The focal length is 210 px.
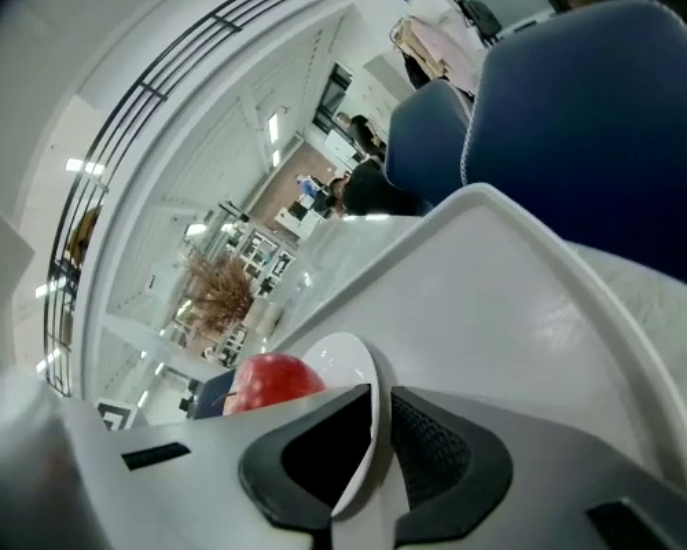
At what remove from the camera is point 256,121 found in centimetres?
322.0

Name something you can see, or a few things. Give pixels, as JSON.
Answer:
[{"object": "apple", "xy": [272, 380]}, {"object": "plate", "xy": [345, 356]}]

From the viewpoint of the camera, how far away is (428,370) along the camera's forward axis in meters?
0.11

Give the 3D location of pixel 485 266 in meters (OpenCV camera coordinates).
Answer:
(0.085, -0.006, 0.107)

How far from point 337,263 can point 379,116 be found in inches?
158.75

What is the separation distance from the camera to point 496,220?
112 millimetres

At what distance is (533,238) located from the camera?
3.27 inches

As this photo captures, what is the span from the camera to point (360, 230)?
1.267ft

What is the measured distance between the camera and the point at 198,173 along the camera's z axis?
3.01 metres

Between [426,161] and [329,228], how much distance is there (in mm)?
339

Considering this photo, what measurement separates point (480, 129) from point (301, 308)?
457mm

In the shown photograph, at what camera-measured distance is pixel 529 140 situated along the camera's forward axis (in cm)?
19.1

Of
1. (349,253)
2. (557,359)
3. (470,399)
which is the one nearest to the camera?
(557,359)

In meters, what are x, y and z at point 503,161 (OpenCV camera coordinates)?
(0.245, -0.186, 0.248)

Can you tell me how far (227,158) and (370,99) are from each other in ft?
9.06

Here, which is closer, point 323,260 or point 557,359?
point 557,359

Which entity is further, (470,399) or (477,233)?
(477,233)

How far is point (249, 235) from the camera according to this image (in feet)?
7.95
